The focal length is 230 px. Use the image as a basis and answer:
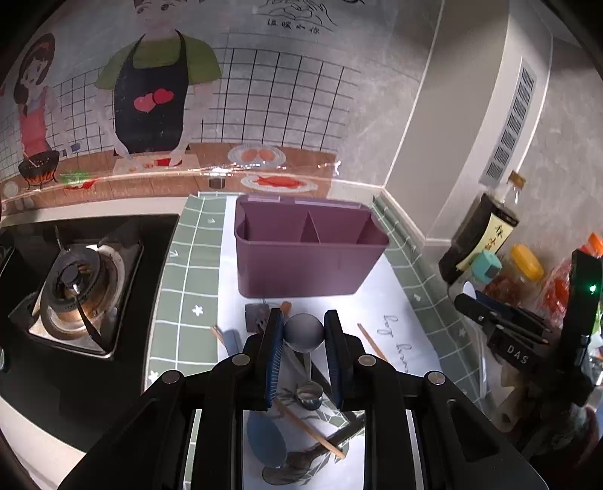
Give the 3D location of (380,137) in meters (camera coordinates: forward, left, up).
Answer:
(0.451, -0.175, 0.262)

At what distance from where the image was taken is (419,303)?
0.361 metres

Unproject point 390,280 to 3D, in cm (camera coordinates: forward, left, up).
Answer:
(38.8, -15.4, -4.5)

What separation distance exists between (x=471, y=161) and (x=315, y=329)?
15.54 inches

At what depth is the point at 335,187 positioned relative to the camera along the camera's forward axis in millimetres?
513

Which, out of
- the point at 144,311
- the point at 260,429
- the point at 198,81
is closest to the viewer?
the point at 260,429

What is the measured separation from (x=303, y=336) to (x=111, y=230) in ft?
1.394

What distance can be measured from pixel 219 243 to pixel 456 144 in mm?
452

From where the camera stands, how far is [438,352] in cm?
29.0

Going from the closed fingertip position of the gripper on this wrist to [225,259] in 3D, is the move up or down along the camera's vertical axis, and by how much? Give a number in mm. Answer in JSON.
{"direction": "up", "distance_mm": 27}

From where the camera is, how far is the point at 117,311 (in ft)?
0.732

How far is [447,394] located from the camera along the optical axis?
0.050 metres

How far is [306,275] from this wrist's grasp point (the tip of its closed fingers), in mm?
159

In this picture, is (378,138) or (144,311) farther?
(378,138)

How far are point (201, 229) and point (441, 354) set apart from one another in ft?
1.469

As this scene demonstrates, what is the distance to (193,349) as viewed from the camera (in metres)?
0.233

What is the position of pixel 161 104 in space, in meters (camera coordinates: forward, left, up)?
(0.308, 0.265, 0.282)

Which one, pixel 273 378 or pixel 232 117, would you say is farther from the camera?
pixel 232 117

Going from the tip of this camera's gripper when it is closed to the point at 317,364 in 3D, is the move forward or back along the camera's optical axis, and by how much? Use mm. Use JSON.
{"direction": "forward", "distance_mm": 126}

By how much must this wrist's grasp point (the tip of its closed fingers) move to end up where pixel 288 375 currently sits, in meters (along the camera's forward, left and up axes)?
(0.108, 0.016, -0.103)

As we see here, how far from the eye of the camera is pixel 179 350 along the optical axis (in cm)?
22.5

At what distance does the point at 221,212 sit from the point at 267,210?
0.174 metres

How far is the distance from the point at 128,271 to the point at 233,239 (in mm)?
185

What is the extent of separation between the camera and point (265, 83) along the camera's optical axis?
33.3 cm

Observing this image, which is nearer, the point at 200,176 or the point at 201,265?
the point at 201,265

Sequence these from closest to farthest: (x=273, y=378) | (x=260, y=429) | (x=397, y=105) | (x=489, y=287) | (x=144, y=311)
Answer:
(x=273, y=378) < (x=260, y=429) < (x=144, y=311) < (x=489, y=287) < (x=397, y=105)

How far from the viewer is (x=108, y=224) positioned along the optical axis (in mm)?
334
